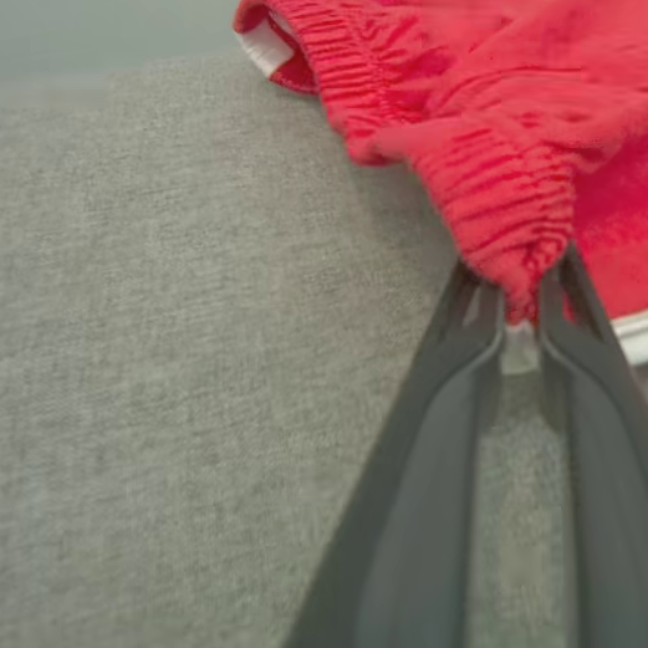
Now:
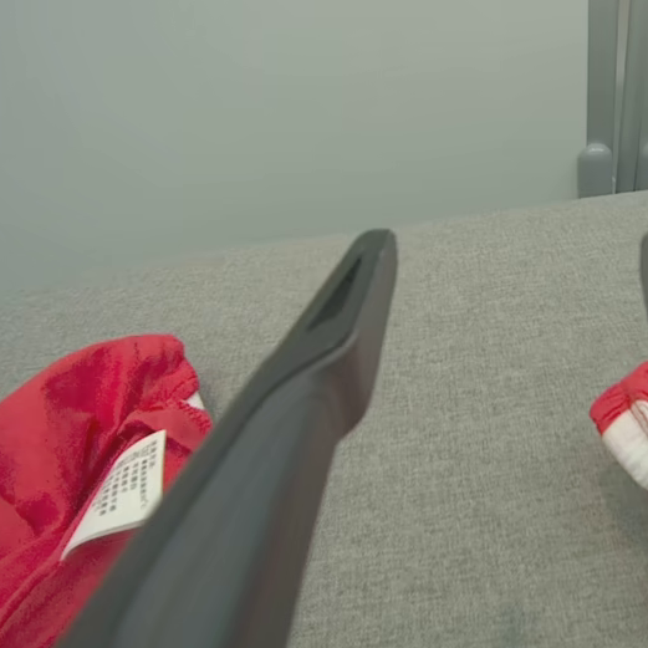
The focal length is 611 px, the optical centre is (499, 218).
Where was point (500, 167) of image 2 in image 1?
out of view
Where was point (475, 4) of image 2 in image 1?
out of view
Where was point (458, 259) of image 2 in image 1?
[104, 139]
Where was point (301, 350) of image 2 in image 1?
on the gripper
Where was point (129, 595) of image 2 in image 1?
on the gripper
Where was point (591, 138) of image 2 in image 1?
out of view
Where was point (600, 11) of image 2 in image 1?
out of view
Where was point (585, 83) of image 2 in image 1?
out of view
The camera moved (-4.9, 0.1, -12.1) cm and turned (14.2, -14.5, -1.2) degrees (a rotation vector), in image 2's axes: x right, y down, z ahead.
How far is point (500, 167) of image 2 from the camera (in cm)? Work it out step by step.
Same point in image 1: out of view, so can't triangulate
Depth ~ 68.0 cm
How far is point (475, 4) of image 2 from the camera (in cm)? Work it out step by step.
Same point in image 1: out of view, so can't triangulate
Depth ~ 57.4 cm
